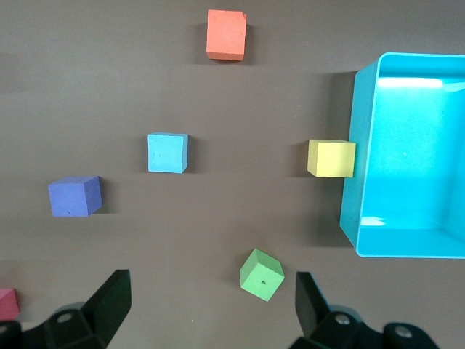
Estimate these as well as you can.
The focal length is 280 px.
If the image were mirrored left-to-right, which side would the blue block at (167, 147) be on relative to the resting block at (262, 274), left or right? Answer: Right
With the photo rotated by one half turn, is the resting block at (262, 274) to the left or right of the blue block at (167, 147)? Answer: Left
